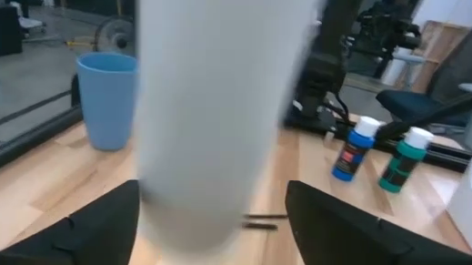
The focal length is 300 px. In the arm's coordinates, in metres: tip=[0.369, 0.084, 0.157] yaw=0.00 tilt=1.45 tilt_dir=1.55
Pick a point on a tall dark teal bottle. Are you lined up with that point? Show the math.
Tall dark teal bottle: at (412, 147)
Spot straight below the gripper: below the image
Error right in the image ≈ 0.317 m
Error up in the image ≈ 0.281 m
Image right, in the arm's axes = (cos(yaw), sin(yaw)) = (cos(0.00), sin(0.00)) = (1.000, 0.000)
Image up, in the arm's axes = (-sin(yaw), cos(yaw)) = (0.000, 1.000)
Move = error right × image right + error up × image up = 0.317 × (1.000, 0.000) + 0.281 × (0.000, 1.000) = (0.317, 0.281) m
Goal = tip + move = (0.369, 0.084) + (0.317, 0.281) = (0.686, 0.365) m
Length of the move = √(0.317² + 0.281²) = 0.424 m
Lined up (within 0.02 m)? 0.424 ≥ 0.02, so no
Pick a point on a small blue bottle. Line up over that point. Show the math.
Small blue bottle: at (359, 143)
Spot straight below the gripper: below the image
Error right in the image ≈ 0.247 m
Error up in the image ≈ 0.292 m
Image right, in the arm's axes = (cos(yaw), sin(yaw)) = (cos(0.00), sin(0.00)) = (1.000, 0.000)
Image up, in the arm's axes = (-sin(yaw), cos(yaw)) = (0.000, 1.000)
Move = error right × image right + error up × image up = 0.247 × (1.000, 0.000) + 0.292 × (0.000, 1.000) = (0.247, 0.292) m
Goal = tip + move = (0.369, 0.084) + (0.247, 0.292) = (0.616, 0.376) m
Length of the move = √(0.247² + 0.292²) = 0.382 m
Lined up to begin with (within 0.02 m)? 0.382 ≥ 0.02, so no
